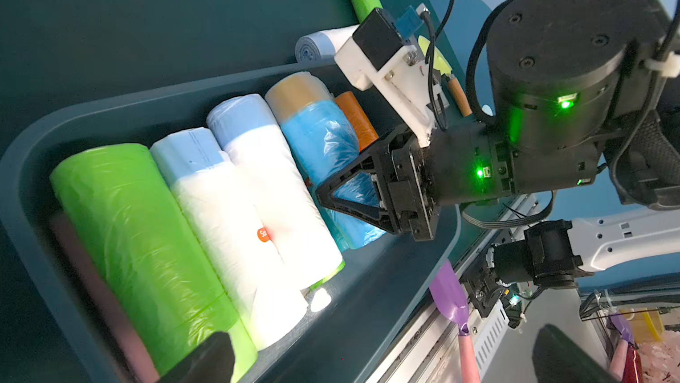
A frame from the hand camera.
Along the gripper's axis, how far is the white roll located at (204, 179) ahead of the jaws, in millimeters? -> Still 107 millimeters.
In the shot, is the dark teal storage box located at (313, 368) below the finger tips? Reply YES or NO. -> YES.
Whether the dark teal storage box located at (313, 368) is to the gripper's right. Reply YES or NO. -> NO.
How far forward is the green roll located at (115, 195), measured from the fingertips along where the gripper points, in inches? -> Still 2.9 inches.
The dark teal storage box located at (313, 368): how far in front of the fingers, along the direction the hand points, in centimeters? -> Close to 9.2 centimeters.
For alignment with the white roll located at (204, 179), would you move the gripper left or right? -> The white roll located at (204, 179)? left.
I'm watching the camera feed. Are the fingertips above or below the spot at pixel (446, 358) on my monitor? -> In the image, the fingertips are above the spot at pixel (446, 358).
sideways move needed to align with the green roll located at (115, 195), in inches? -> For the green roll located at (115, 195): 5.6 inches left.
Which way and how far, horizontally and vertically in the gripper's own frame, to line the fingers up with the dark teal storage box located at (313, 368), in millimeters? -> To line the gripper up with the dark teal storage box located at (313, 368) in its own frame, it should move 57 millimeters left and 172 millimeters down.
